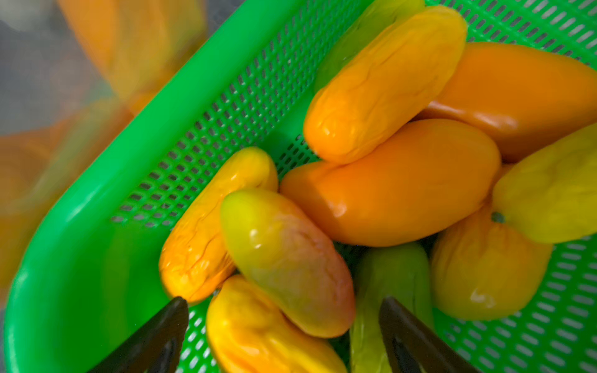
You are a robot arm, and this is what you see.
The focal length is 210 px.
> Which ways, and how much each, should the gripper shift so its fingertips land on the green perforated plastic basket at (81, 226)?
Left by 4 inches; up by 1 inch; forward by 1 inch
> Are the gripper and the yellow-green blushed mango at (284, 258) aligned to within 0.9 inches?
Yes
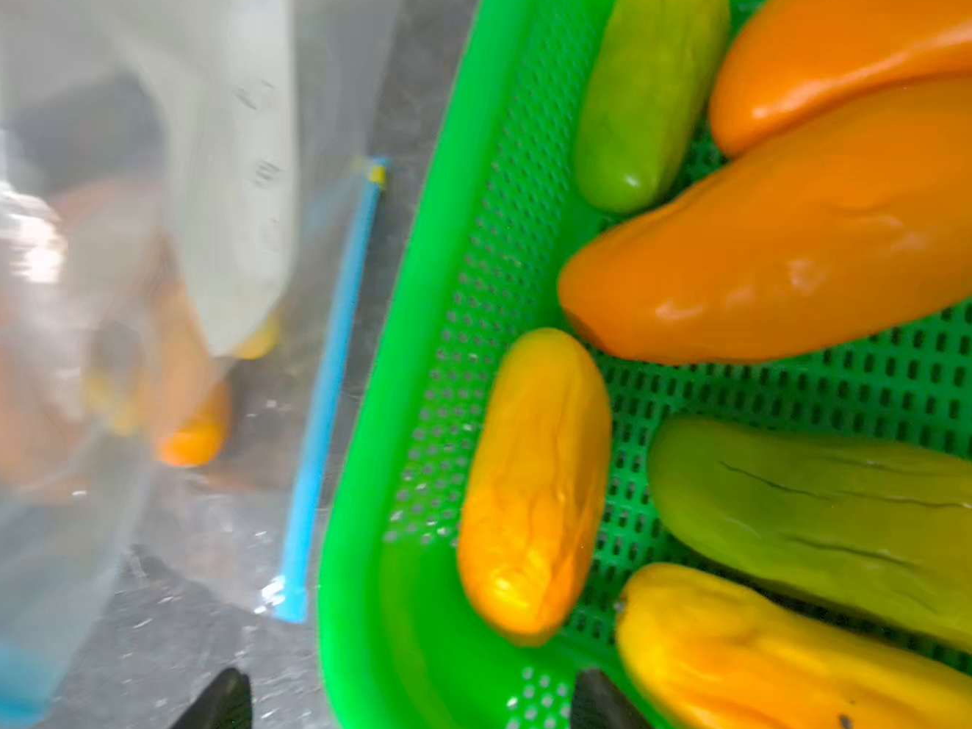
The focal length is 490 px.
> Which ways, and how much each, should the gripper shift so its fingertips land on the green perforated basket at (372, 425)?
Left by 1 inch; up by 0 inches; forward by 4 inches
